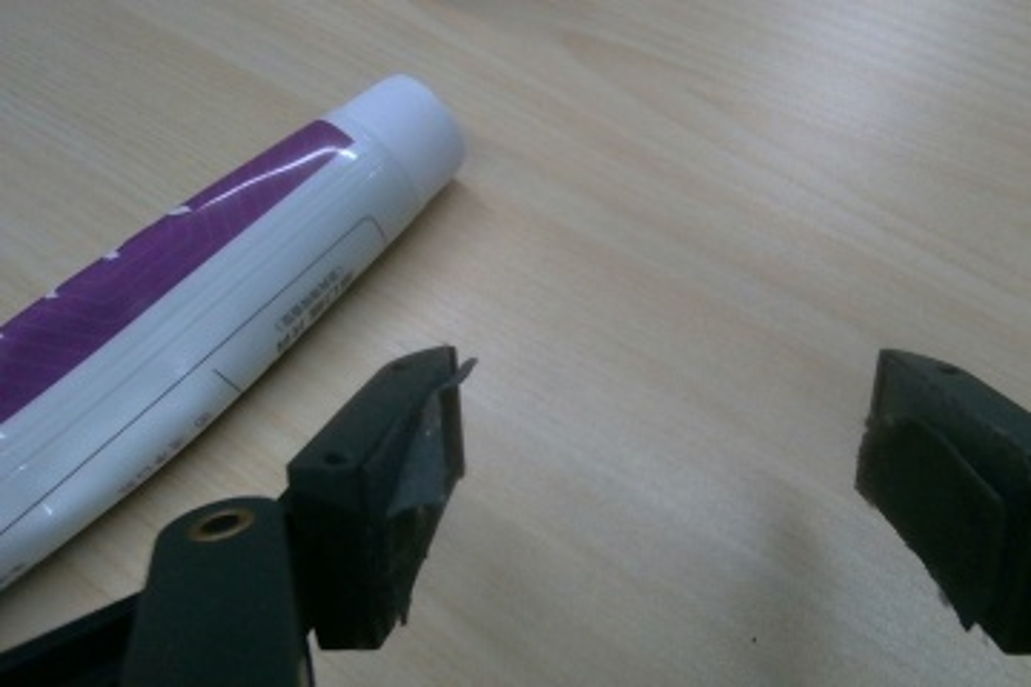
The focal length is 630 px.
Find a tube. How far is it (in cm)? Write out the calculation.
Position in the image: (141, 347)
Opposite edges: (136, 236), (250, 384)
Apparent span = sqrt((250 - 136)**2 + (384 - 236)**2) = 187 px
Real span ~ 3.5 cm
Distance = focal length * real span / apparent span = 630 * 3.5 / 187 = 11.8 cm
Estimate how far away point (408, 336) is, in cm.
14.5
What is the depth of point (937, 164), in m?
0.17
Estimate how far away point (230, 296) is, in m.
0.12
